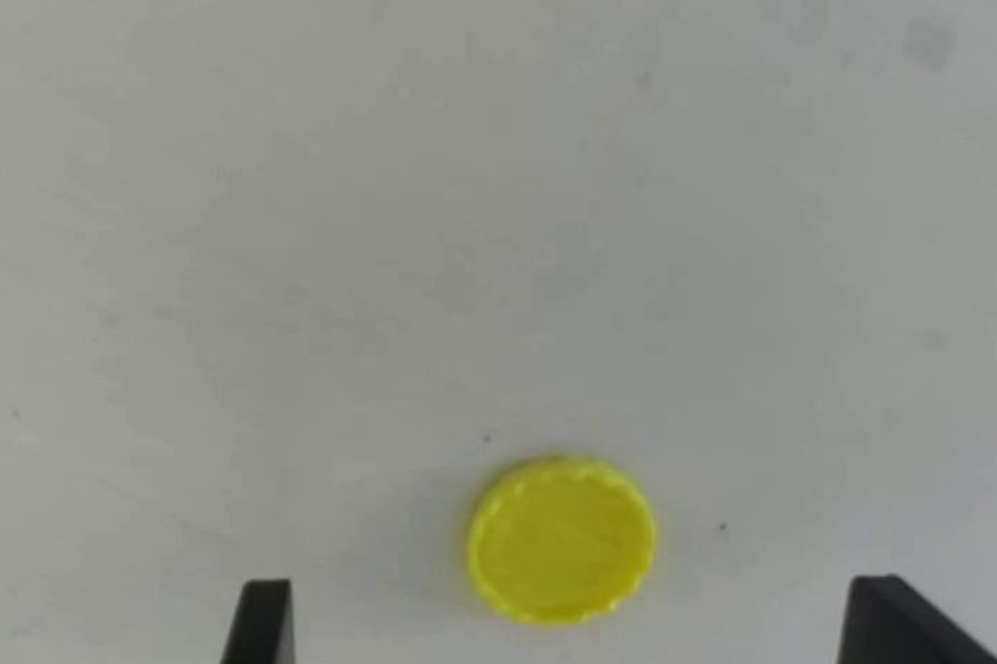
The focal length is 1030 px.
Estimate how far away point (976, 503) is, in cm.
17.6
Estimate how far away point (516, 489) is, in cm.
16.7
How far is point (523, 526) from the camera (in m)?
0.171
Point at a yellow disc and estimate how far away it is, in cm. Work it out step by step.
Location: (565, 524)
Opposite edges: (467, 541), (655, 541)
Span in the image = 655 - 467 = 188 px
Actual span ≈ 3.2 cm
Distance from the camera = focal length · actual span / span in the image = 1030 · 3.2 / 188 = 17.5 cm
